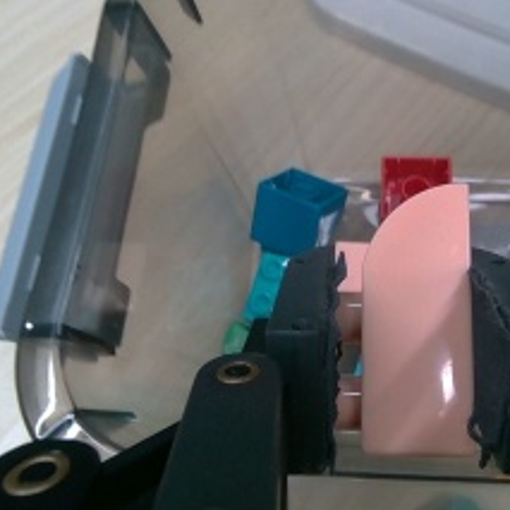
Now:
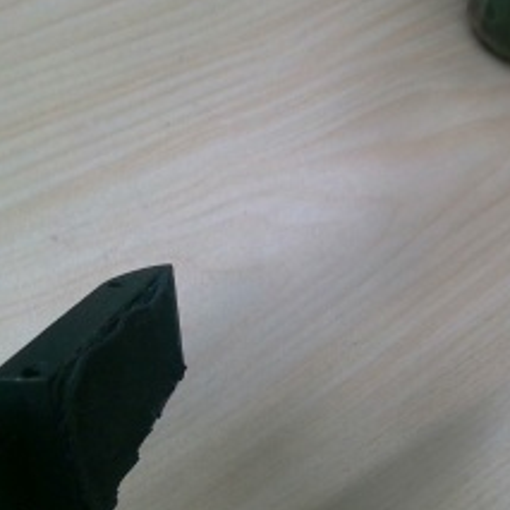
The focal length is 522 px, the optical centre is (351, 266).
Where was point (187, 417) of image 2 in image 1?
out of view
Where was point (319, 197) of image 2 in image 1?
out of view
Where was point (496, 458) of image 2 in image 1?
out of view
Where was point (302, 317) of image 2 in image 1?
out of view
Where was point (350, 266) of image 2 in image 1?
out of view
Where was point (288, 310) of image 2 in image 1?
out of view
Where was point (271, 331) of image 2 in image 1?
out of view
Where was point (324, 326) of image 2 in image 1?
out of view
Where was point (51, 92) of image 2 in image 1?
out of view
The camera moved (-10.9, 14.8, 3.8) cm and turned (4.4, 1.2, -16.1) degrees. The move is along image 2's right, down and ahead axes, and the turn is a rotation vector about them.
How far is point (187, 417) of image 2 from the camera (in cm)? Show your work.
In image 1: out of view, so can't triangulate
Depth ≈ 12.6 cm
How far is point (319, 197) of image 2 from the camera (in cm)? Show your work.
In image 1: out of view, so can't triangulate
Depth ≈ 15.4 cm
